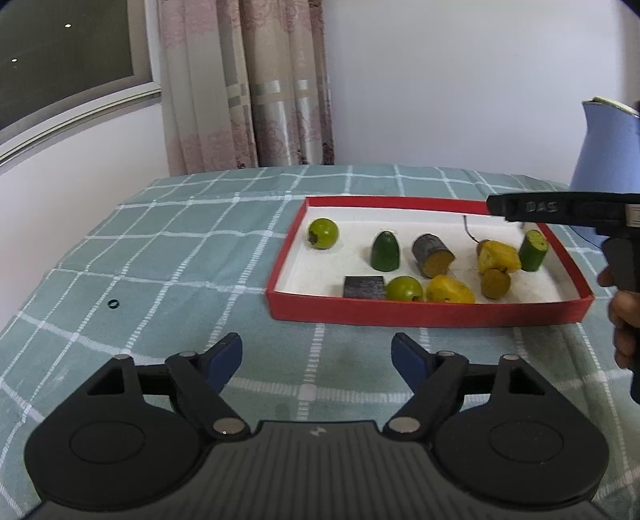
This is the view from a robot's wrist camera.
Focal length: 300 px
Determine the physical width of the round green tomato-like fruit at pixel (323, 230). Reply in plain English.
Measured across, the round green tomato-like fruit at pixel (323, 230) comes to 3.4 cm.

How much is the distance from the round green tomato-like fruit at pixel (323, 230) to the red tray at pixel (296, 299)? Reply in plain English.
In the real scene, the round green tomato-like fruit at pixel (323, 230) and the red tray at pixel (296, 299) are separated by 11.2 cm, point to point.

Need the farther of the red tray and the round green tomato-like fruit at pixel (323, 230) from the camera. Reply in plain English.
Between the red tray and the round green tomato-like fruit at pixel (323, 230), the more distant from the lens is the round green tomato-like fruit.

